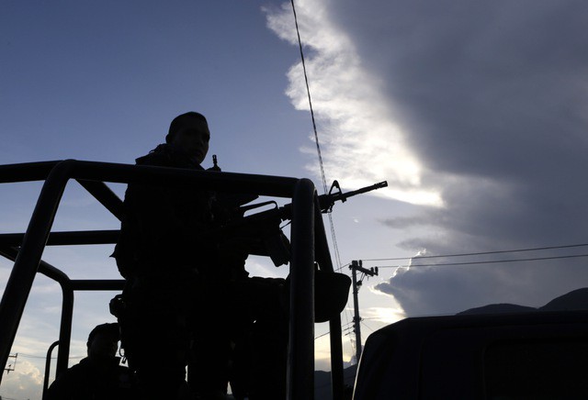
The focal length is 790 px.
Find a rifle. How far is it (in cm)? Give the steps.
Position in the image: (271, 221)
Endpoints: (214, 238), (387, 184)
Apparent size = sqrt((387 - 214)^2 + (238 - 184)^2) = 181 px
Real size: about 95.6 cm
Distance = focal length * real size / apparent size = 790 * 95.6 / 181 = 417.3 cm
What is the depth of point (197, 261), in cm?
403.9
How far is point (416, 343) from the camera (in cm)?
315.5
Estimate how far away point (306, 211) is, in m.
3.326
